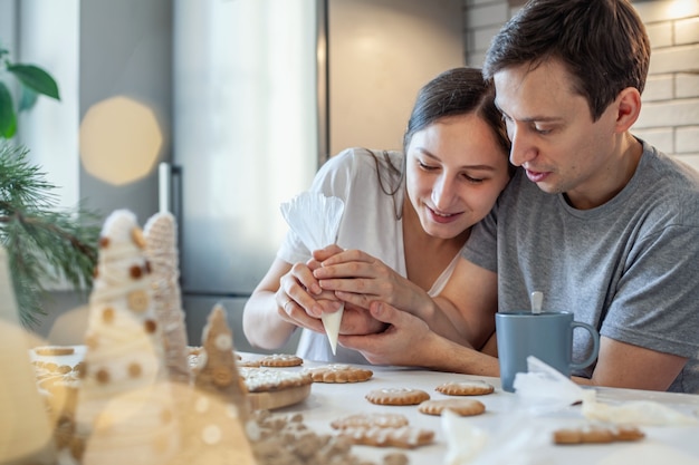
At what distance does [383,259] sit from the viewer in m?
1.80

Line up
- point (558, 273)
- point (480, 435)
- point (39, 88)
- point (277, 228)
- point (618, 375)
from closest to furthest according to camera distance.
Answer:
point (480, 435) → point (618, 375) → point (558, 273) → point (39, 88) → point (277, 228)

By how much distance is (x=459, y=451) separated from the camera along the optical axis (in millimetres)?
613

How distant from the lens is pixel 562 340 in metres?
1.04

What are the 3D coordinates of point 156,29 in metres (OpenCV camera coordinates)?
(-0.81, -0.86, 3.38)

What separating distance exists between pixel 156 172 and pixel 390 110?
3.50ft

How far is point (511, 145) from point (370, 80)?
157cm

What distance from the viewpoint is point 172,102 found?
340 centimetres

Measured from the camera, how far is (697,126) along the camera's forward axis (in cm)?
279

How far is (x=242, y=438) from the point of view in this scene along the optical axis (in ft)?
2.14

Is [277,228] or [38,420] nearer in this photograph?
[38,420]

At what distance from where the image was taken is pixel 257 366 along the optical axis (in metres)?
1.27

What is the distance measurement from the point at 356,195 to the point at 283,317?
45 cm

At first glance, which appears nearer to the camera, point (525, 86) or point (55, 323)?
point (525, 86)

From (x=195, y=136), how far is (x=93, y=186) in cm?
46

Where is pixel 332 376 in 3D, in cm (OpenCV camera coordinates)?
(-2, 21, 115)

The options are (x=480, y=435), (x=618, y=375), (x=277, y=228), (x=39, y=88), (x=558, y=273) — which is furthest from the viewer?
(x=277, y=228)

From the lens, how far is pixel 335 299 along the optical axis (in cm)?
134

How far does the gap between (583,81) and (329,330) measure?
586 mm

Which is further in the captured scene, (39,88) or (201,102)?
(201,102)

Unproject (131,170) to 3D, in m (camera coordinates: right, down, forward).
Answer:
(-0.89, -0.26, 3.28)

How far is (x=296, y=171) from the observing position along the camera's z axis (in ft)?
9.61

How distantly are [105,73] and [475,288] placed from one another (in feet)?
6.69
